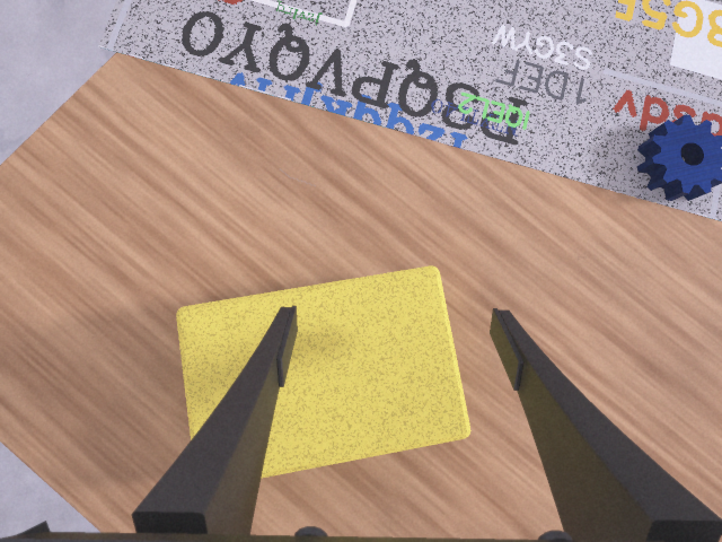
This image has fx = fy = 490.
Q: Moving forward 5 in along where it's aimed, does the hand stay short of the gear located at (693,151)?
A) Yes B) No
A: B
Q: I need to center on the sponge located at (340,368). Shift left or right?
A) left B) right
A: A
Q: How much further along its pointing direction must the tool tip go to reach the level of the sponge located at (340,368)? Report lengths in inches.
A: 0.3 in
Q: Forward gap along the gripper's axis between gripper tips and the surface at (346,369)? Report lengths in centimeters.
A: 0.8 cm
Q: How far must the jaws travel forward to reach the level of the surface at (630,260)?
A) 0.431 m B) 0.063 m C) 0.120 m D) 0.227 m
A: B
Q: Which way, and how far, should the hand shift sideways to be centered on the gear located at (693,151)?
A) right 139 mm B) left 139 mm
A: A
